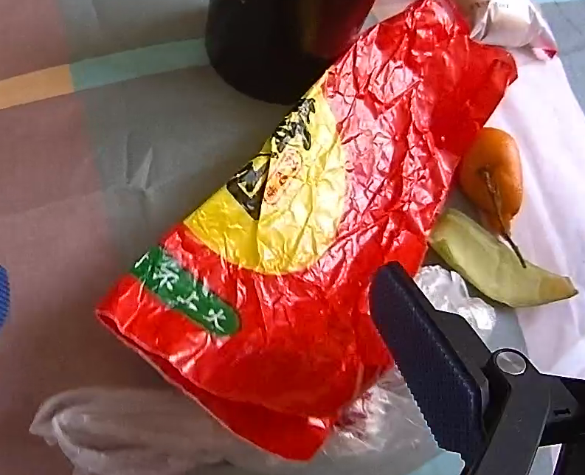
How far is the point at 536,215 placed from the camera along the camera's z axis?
0.216m

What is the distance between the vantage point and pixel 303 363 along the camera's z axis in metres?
0.132

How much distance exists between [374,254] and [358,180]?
0.096 feet

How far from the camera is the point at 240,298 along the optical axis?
0.138m

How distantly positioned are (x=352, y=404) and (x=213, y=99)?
0.131m

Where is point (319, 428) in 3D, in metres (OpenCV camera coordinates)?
(0.010, 0.053, 0.119)

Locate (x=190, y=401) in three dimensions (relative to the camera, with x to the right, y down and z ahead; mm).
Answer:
(-28, 50, 129)

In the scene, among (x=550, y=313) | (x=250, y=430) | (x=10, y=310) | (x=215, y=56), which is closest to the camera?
(x=250, y=430)

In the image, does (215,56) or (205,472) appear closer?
(205,472)

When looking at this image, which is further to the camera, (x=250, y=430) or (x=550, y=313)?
(x=550, y=313)

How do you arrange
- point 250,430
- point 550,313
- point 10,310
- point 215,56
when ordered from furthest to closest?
1. point 550,313
2. point 215,56
3. point 10,310
4. point 250,430

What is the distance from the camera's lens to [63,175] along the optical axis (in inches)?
6.15

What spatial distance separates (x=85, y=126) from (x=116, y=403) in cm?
10.9

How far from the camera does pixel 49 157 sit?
15.6cm

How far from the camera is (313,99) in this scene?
0.163 meters

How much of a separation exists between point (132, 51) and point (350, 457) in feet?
0.632

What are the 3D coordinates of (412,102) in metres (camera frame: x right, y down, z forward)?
(0.054, -0.056, 0.189)

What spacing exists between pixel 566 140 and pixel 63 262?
27.5cm

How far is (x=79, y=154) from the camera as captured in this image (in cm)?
16.0

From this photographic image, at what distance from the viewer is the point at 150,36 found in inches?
7.12

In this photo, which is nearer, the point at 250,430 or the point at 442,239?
the point at 250,430

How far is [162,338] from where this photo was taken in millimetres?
118

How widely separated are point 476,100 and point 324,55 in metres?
0.080
